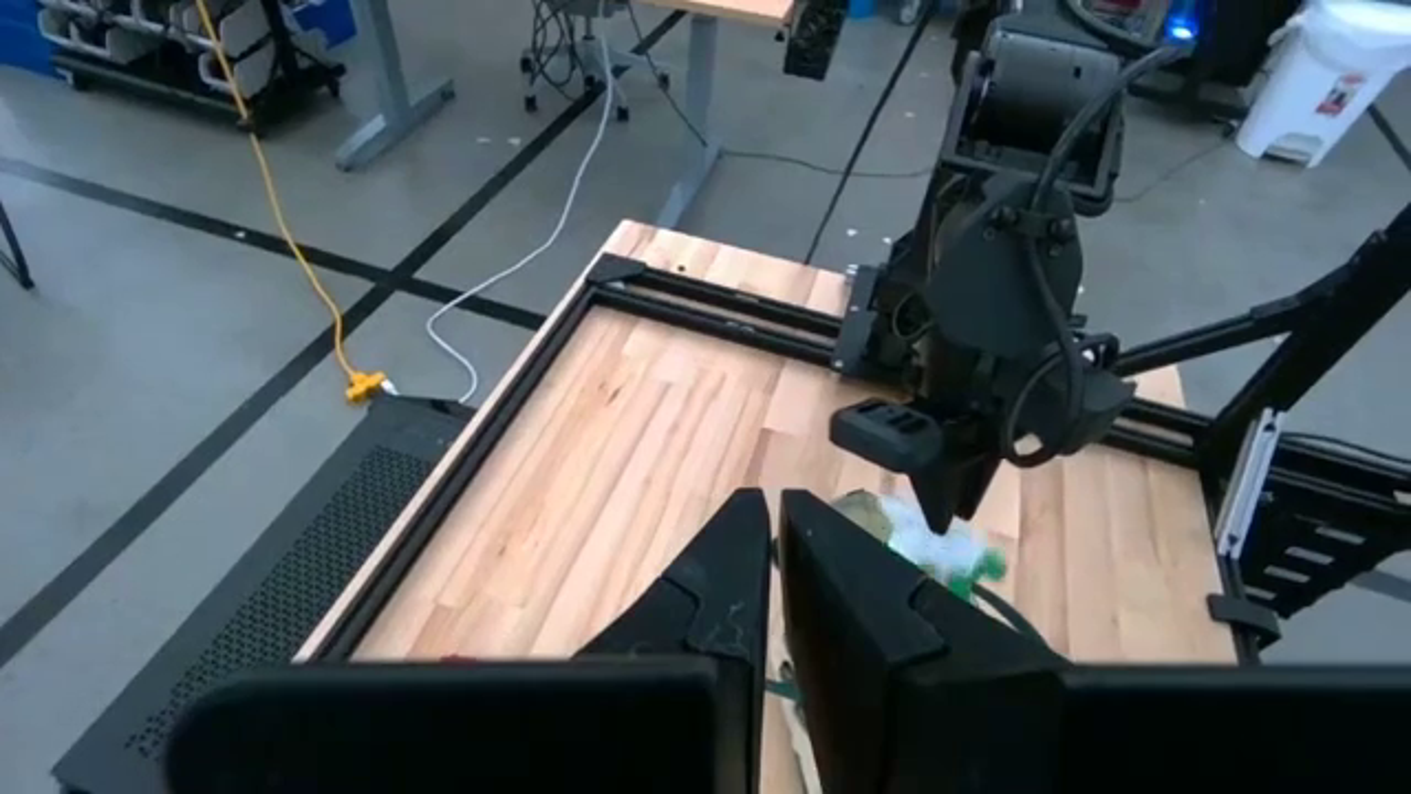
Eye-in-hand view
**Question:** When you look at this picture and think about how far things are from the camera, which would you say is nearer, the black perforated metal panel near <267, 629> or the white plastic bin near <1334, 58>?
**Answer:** The black perforated metal panel

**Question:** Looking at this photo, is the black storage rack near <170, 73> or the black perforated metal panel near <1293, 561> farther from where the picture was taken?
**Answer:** The black storage rack

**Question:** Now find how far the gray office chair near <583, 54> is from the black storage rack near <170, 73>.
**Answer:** 61.9 inches

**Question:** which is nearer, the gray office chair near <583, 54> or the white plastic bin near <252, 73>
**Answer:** The white plastic bin

